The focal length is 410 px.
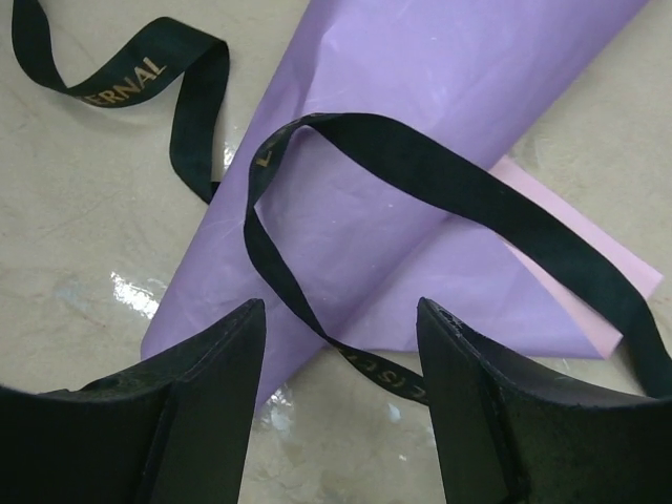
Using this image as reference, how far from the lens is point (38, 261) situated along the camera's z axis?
21.8 centimetres

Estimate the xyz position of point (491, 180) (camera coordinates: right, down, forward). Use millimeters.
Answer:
(69, -37, 192)

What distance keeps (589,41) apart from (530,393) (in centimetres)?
20.1

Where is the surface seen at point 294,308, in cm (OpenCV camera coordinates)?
(-2.2, 2.2, 18.3)

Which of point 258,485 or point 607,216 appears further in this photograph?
point 607,216

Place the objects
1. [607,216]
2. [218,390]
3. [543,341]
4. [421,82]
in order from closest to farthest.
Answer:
[218,390] → [421,82] → [543,341] → [607,216]

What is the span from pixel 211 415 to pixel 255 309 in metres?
0.047

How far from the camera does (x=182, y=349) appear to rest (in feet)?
0.313

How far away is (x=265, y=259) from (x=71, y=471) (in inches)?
4.97

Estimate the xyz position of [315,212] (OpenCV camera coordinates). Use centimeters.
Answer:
(-1.3, -2.0, 17.9)

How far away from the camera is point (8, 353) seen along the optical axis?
214mm

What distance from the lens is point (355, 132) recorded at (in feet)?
0.567

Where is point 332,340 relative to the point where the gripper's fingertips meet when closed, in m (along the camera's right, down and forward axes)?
(-0.004, 0.021, 0.049)

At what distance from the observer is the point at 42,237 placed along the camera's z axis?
0.219 m

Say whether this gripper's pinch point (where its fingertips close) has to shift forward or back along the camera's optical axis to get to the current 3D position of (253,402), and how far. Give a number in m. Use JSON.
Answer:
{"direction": "back", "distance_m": 0.023}

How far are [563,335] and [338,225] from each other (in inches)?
5.09

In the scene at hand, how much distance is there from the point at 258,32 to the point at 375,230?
0.142 m

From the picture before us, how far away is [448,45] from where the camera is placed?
174 mm

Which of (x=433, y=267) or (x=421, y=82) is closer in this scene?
(x=421, y=82)

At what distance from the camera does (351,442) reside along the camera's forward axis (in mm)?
220

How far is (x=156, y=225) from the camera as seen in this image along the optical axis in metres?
0.223

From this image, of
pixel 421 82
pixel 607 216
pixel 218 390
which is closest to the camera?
pixel 218 390

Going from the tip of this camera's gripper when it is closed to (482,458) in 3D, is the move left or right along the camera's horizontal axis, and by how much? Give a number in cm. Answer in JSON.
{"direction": "right", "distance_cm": 2.8}

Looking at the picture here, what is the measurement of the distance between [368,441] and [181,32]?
0.235 metres

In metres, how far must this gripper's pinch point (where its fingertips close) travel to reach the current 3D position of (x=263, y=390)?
0.073

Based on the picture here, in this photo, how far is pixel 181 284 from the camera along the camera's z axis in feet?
0.632

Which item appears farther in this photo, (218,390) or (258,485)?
(258,485)
